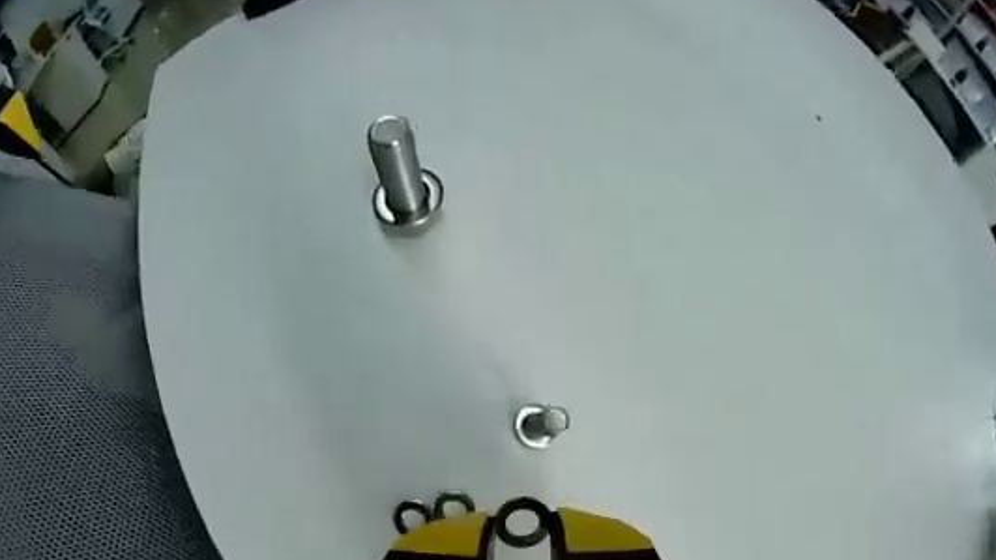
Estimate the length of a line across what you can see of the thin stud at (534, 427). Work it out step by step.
True span: about 2.6 cm
Opposite edges: (513, 427), (568, 427)
Apparent span = 568 - 513 = 55 px
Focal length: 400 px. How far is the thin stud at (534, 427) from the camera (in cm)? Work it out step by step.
Distance = focal length * true span / apparent span = 400 * 2.6 / 55 = 18.9 cm
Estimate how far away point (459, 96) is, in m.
0.234
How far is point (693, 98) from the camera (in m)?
0.250
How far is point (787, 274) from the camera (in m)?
0.215
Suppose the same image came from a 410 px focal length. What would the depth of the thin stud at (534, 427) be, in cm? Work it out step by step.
Distance = focal length * true span / apparent span = 410 * 2.6 / 55 = 19.4 cm
